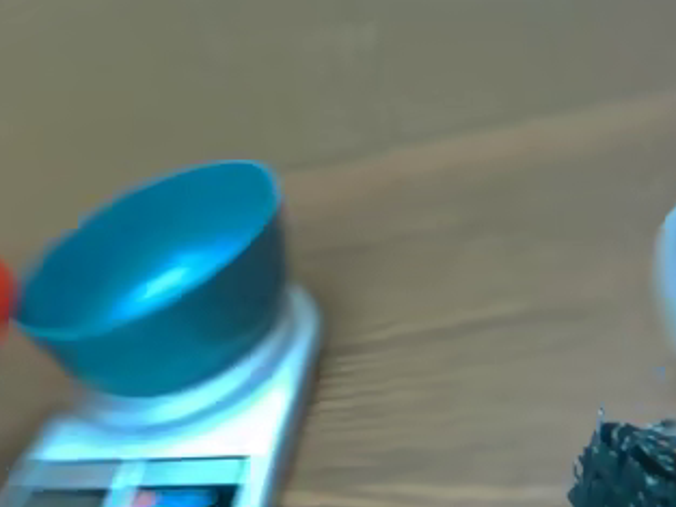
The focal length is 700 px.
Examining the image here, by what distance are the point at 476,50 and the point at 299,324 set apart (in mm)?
301

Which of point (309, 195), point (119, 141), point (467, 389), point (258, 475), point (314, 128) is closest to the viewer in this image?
point (258, 475)

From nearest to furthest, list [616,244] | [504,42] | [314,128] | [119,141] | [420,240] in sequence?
[616,244]
[420,240]
[504,42]
[314,128]
[119,141]

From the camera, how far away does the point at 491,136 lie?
1.948 ft

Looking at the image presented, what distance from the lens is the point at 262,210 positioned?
1.318 feet

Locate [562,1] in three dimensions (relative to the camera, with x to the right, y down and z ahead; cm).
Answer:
(17.0, -19.5, 55.0)

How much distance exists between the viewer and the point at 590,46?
22.22 inches

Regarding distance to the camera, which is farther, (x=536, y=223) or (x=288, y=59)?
(x=288, y=59)

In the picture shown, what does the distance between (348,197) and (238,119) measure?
154mm

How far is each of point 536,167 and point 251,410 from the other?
0.29m

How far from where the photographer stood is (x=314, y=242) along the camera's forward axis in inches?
21.28

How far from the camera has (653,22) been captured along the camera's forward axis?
1.792 feet

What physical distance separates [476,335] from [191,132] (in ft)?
1.31

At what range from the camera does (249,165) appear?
0.41m

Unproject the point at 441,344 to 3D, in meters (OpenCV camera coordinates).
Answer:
(0.055, 0.049, 0.400)

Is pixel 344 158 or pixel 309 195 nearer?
pixel 309 195

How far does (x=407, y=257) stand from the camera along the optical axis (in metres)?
0.48

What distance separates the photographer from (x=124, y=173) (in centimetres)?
73.3

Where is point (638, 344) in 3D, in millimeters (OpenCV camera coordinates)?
(140, 42, 356)

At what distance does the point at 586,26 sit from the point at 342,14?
0.628 ft

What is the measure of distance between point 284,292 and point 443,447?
12.3cm

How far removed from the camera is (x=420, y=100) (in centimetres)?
61.8
